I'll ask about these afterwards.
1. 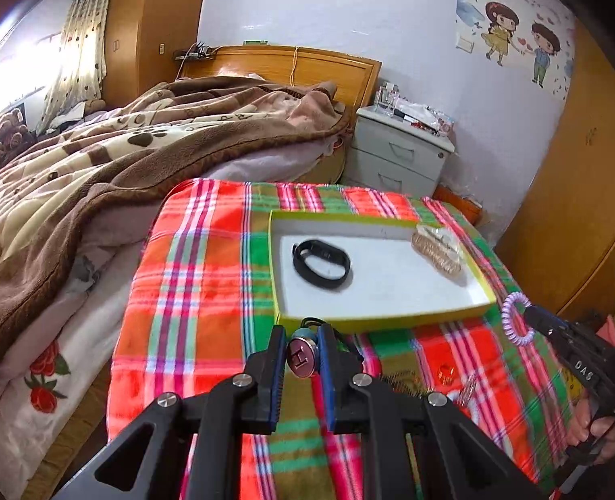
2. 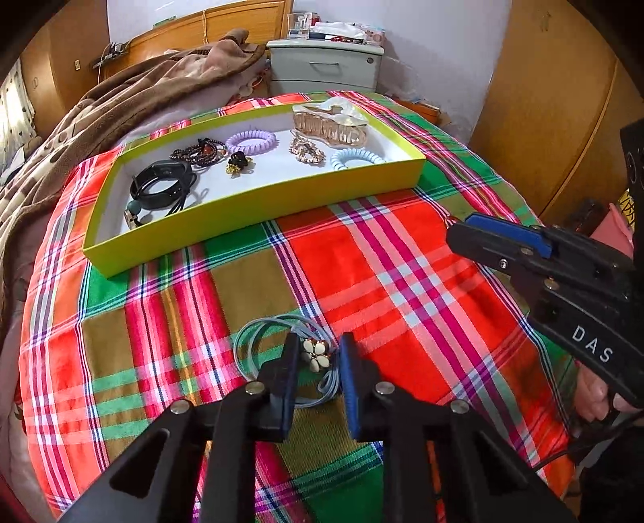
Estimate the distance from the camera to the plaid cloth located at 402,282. 15.0 cm
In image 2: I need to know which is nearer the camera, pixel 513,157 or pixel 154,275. Pixel 154,275
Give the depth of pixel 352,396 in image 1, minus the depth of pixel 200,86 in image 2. -35.7 cm
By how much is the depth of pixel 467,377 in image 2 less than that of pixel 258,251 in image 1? 16.2 cm
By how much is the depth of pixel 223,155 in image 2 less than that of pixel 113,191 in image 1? 9.1 cm
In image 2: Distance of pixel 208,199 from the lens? 17.8 cm
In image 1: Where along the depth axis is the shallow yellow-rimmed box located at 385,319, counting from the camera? 20.6 cm
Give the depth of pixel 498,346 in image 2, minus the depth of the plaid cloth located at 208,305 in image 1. -8.6 cm
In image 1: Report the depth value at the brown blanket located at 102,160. 48.8 cm
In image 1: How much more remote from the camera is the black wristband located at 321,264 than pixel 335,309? 4.4 cm
